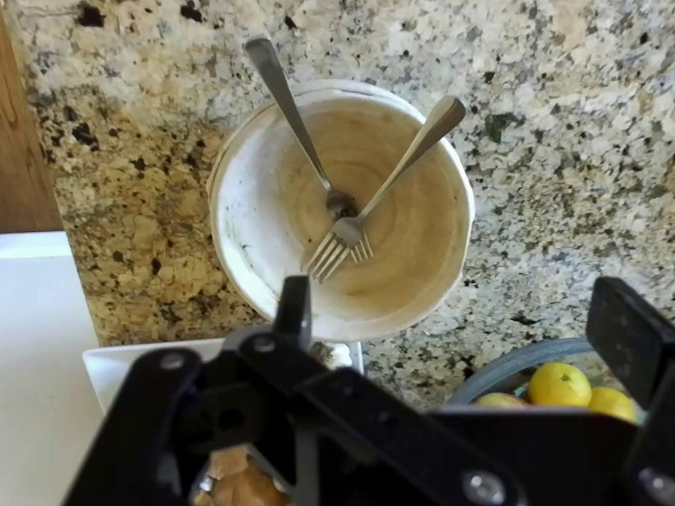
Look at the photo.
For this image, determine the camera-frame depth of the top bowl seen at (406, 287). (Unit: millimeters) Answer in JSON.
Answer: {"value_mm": 449}
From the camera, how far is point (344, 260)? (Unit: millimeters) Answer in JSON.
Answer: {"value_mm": 476}
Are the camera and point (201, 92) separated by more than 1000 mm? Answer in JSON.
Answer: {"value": false}
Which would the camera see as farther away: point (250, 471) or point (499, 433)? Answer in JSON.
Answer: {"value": "point (250, 471)"}
